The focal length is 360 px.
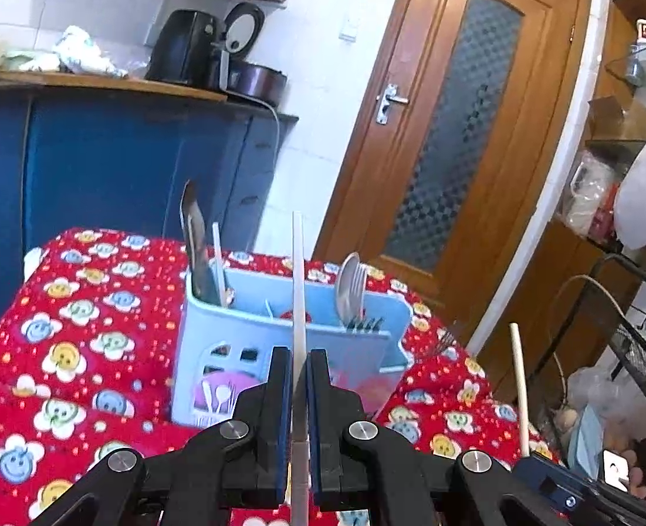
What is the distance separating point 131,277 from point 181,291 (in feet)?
0.21

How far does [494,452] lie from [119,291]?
17.36 inches

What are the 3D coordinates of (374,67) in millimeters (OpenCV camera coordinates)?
(230, -833, 1381)

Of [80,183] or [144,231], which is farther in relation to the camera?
[144,231]

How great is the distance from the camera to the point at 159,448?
215 millimetres

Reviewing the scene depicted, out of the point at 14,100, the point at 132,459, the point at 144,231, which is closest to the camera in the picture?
the point at 132,459

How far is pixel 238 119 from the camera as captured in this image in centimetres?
111.1

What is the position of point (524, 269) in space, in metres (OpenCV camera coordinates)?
(0.879, 0.027, 1.403)

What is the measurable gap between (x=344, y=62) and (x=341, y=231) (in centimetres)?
76.9

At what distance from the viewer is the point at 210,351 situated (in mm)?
224

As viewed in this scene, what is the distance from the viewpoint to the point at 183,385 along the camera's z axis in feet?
0.78

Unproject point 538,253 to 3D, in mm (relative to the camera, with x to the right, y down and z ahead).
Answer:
(901, -42, 1319)

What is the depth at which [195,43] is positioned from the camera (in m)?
0.98

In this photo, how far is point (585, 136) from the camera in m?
1.14

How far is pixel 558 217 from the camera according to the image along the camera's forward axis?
1.22m

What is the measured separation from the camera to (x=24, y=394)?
194mm

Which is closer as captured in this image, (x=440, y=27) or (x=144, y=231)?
(x=144, y=231)

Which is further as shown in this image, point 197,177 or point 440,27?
point 440,27

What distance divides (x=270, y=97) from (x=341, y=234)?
0.68 metres

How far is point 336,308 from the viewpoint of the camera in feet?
0.97

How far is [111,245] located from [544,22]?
1.78 m

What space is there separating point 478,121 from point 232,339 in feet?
4.87

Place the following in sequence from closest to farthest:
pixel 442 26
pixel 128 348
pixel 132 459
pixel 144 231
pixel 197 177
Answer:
1. pixel 132 459
2. pixel 128 348
3. pixel 144 231
4. pixel 197 177
5. pixel 442 26
